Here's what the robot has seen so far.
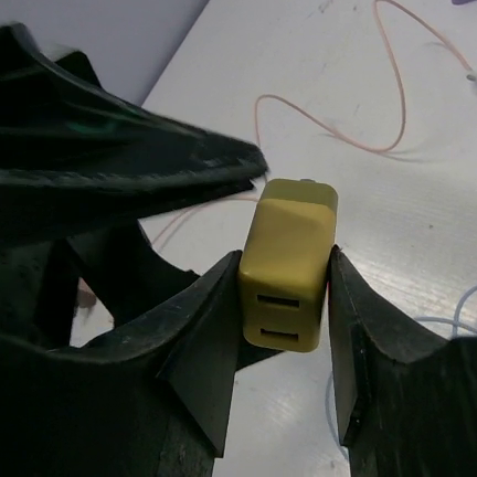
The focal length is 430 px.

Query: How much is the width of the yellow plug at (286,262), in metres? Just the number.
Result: 0.026
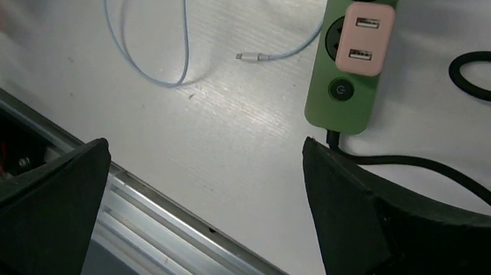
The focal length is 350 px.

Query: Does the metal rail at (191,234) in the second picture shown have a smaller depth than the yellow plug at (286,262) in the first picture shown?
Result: no
